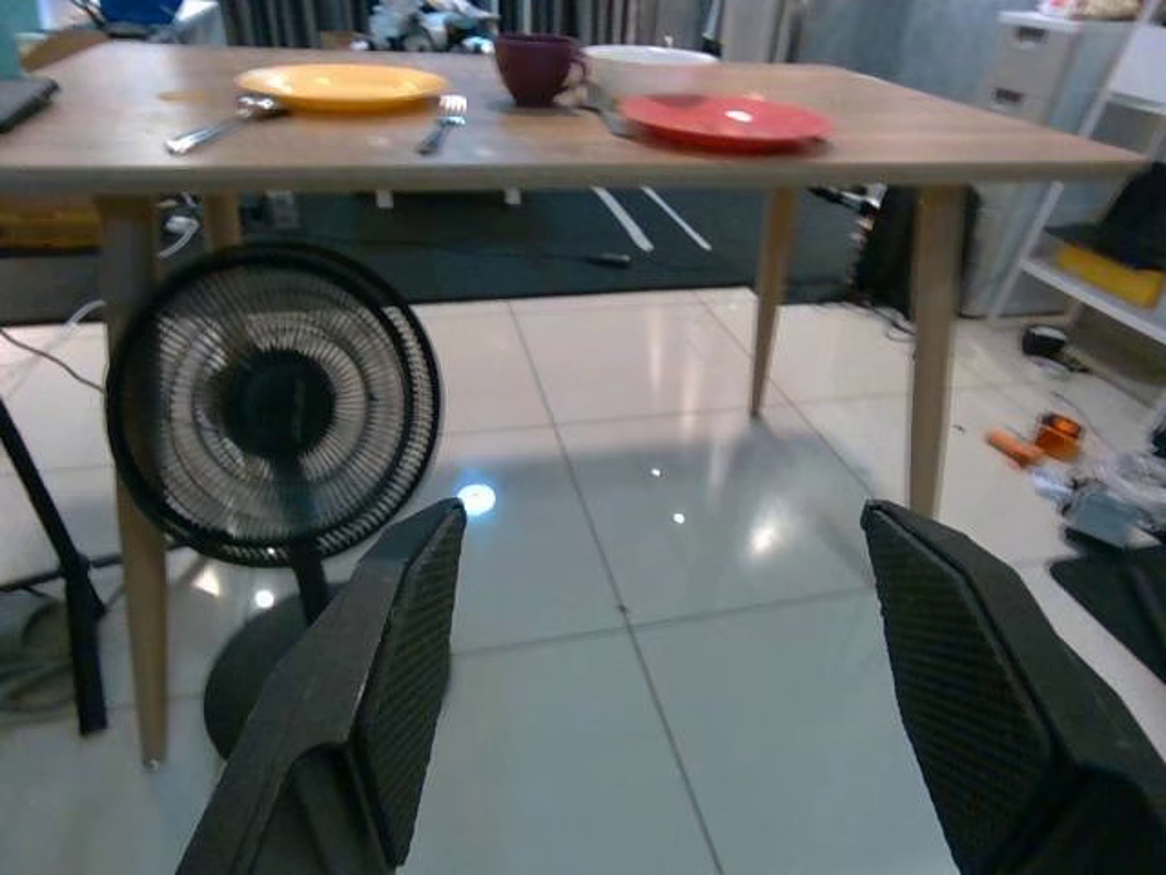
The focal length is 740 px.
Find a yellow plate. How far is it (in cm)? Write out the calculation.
Position in the image: (305, 86)
Endpoints: (241, 88), (447, 88)
Span in the image = 447 - 241 = 206 px
Physical span ~ 20.1 cm
Depth = focal length * physical span / span in the image = 740 * 20.1 / 206 = 72.2 cm
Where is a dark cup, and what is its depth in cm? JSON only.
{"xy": [536, 62], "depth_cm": 78.6}
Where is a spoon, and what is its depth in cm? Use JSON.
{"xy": [257, 108], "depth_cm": 68.0}
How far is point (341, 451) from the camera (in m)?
0.748
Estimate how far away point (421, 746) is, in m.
0.083
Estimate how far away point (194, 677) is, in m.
0.972
